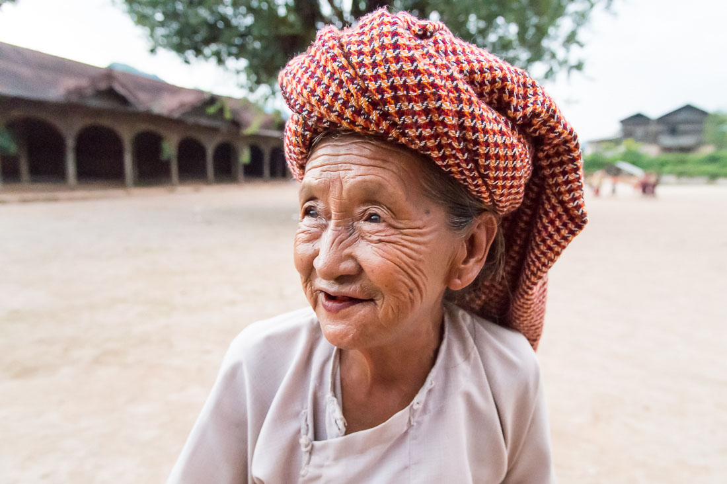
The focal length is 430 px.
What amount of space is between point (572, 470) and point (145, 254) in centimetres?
690

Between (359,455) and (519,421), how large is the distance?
54 cm

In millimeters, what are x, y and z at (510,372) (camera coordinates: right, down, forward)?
(466, 414, 1353)

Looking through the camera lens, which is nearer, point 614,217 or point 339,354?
point 339,354

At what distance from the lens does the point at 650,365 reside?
11.8 feet

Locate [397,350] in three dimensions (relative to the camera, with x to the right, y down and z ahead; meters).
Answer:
(0.10, 0.33, 1.29)

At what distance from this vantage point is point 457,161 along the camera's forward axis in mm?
1055

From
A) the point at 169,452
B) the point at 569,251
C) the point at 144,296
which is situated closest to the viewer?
the point at 169,452

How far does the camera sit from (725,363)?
11.9 feet

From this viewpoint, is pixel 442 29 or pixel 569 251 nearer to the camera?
pixel 442 29

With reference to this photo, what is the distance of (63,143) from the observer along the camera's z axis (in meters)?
19.7

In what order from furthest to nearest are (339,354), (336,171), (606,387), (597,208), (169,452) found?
(597,208)
(606,387)
(169,452)
(339,354)
(336,171)

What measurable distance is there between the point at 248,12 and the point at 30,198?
34.9 feet

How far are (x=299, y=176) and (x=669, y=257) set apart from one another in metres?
8.86

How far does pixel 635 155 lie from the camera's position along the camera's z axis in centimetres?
4866

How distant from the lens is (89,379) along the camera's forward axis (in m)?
3.18

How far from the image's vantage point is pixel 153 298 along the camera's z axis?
4.96 m

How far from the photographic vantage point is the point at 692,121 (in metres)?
57.8

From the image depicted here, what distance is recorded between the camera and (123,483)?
2.24m

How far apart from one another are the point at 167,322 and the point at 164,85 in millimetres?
19735

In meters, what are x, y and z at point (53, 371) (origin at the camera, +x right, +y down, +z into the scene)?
(-2.38, 0.99, 3.27)

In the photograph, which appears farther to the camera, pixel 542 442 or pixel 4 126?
pixel 4 126

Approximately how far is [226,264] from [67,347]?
3052 millimetres
